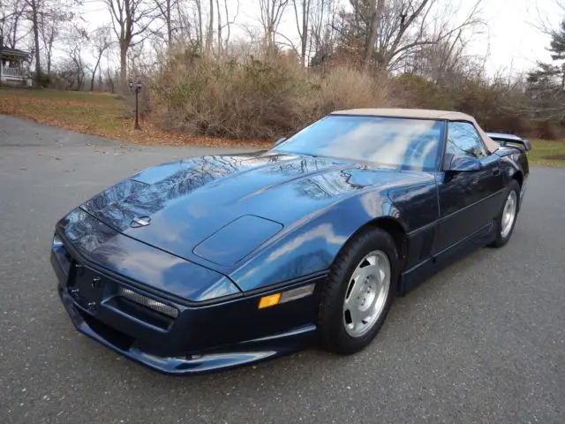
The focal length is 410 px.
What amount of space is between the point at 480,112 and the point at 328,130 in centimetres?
2932

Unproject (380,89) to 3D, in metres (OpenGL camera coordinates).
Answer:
(4.12, 5.17, -17.25)

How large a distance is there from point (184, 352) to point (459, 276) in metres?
2.51

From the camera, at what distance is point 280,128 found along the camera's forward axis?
48.3ft

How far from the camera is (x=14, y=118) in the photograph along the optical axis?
14.5 m

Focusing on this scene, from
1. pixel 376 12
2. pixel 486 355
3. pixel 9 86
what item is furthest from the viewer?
pixel 9 86

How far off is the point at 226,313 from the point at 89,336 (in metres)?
0.69

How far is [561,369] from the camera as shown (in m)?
2.19

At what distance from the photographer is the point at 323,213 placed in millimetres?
1995

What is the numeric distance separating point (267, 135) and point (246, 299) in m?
13.1

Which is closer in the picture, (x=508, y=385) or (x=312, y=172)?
(x=508, y=385)

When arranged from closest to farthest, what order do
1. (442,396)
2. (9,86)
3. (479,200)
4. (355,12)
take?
(442,396) < (479,200) < (355,12) < (9,86)

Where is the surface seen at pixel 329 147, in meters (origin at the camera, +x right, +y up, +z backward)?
(0.38, 0.51, -3.25)

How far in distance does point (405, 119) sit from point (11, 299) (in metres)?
3.12

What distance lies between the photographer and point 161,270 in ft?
5.60

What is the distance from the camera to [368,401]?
6.17 feet

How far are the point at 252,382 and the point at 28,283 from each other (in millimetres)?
1865

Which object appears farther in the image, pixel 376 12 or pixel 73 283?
pixel 376 12

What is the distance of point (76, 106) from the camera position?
22.6 meters

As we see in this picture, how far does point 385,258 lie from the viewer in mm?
2295

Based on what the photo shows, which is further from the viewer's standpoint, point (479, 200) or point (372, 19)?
point (372, 19)

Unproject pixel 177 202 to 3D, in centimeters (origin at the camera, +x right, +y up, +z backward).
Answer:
(-57, 5, -221)

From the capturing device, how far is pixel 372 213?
215cm
